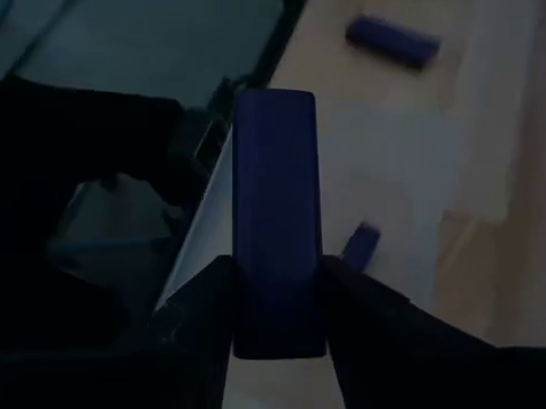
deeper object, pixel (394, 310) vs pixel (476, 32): Pixel (476, 32)
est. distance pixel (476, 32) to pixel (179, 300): 13.7 in
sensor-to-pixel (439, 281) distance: 9.3 in
